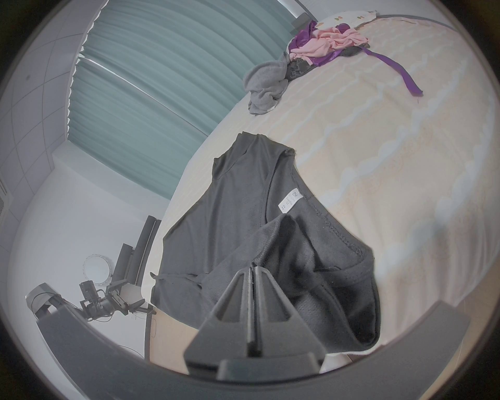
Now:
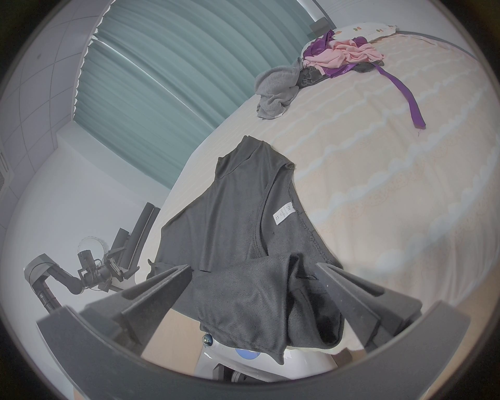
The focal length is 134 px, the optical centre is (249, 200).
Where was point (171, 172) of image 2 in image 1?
[169, 183]
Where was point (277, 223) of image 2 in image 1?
[284, 212]
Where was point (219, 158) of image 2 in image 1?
[215, 159]
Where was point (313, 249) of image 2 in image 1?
[331, 234]
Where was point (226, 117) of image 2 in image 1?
[218, 121]
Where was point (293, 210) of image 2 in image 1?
[300, 196]
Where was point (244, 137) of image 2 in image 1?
[239, 134]
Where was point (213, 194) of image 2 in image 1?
[211, 195]
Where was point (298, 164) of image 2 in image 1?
[299, 150]
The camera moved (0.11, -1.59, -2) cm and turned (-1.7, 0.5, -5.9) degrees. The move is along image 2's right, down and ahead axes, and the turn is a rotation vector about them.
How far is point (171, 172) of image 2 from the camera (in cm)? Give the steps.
Match in image 1: (169, 183)
Lens distortion: too large to triangulate
Depth by eye ≈ 219.2 cm
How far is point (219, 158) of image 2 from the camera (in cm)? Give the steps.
Match in image 1: (215, 159)
Lens distortion: small
With the camera's turn undone = (215, 159) rotated by (1.7, -0.5, 5.9) degrees = (218, 151)
Disparity in y = 151 - 158 = -7 px, too small to triangulate
Depth by eye ≈ 41.6 cm
